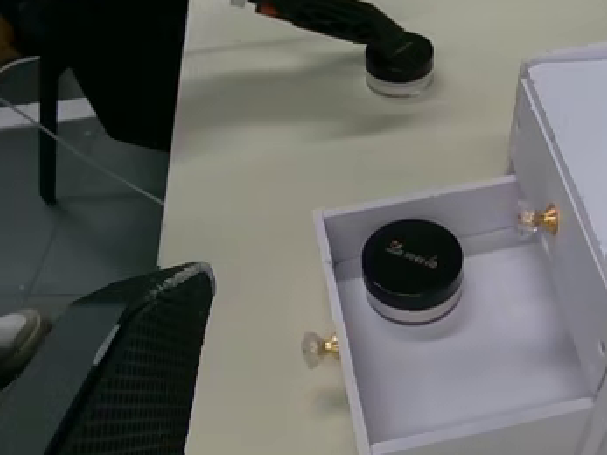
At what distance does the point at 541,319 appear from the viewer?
340mm

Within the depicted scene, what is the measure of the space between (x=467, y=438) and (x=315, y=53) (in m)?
0.360

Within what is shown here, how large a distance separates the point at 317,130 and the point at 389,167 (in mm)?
63

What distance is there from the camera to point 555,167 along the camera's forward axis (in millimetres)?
281

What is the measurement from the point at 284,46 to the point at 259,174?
0.150m

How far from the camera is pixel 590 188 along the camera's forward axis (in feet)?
0.857

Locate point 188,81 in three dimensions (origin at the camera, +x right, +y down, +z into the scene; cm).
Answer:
(-8.6, -11.0, 52.9)

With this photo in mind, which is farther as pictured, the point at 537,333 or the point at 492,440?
the point at 537,333

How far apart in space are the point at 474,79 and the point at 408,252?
22.0 cm

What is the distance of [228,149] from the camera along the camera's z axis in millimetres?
471

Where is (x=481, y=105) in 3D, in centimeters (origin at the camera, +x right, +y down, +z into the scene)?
(12.8, -8.7, 48.4)

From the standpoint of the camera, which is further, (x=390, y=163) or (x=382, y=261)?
(x=390, y=163)

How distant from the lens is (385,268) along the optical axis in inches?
13.33

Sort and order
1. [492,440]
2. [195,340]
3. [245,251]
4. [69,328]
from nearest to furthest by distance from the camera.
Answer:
[69,328]
[195,340]
[492,440]
[245,251]

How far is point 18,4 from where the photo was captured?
0.425 metres

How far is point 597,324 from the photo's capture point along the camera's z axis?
24.7 centimetres

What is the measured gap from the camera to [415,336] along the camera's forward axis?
35.4 cm

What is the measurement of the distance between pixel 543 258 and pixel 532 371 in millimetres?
66

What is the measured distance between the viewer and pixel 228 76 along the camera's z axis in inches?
20.85

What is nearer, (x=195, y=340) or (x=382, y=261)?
(x=195, y=340)

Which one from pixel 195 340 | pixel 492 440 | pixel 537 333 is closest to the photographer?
pixel 195 340

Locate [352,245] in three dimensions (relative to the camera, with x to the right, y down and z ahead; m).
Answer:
(0.026, 0.010, 0.365)
